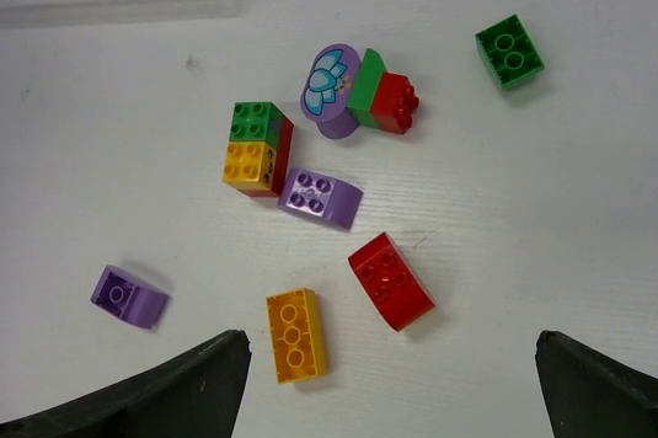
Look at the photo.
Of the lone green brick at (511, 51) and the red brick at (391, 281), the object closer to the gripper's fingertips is the red brick.
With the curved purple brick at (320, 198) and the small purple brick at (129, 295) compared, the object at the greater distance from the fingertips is the small purple brick.
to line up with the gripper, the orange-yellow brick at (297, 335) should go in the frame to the right.
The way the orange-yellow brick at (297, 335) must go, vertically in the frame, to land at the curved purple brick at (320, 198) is up.
